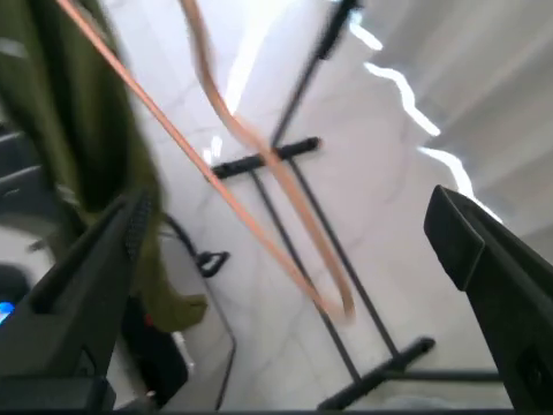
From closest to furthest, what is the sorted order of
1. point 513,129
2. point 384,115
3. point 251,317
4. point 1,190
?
point 1,190 < point 251,317 < point 513,129 < point 384,115

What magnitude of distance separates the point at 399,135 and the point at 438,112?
0.525 feet

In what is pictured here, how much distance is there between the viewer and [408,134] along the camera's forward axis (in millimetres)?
1406

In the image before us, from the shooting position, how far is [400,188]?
1307mm

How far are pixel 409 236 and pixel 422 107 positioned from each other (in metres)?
0.521

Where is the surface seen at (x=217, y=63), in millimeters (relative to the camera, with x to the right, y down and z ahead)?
(-209, -504, 1298)

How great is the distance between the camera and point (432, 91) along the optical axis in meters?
1.366

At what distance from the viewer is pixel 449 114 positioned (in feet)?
4.361

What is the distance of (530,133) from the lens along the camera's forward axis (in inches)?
44.25

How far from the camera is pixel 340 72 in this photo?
4.714 ft

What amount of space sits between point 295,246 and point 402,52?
0.865 meters

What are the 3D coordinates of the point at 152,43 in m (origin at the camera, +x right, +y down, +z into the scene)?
(-0.424, -0.562, 1.249)

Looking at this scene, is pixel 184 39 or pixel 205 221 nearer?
pixel 205 221

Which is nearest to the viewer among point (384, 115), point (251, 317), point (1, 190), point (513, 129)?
point (1, 190)

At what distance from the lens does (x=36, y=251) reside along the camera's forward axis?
265mm

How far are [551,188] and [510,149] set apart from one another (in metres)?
0.163

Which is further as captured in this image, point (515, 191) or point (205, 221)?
point (515, 191)

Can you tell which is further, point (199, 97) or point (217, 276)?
point (199, 97)

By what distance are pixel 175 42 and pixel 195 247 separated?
74.1 cm

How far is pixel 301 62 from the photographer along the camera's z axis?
140.2cm

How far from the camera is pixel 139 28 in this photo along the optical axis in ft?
4.126

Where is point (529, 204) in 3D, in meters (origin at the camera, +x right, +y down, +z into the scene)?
(0.802, -0.009, 1.203)

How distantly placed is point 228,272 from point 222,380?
356 millimetres
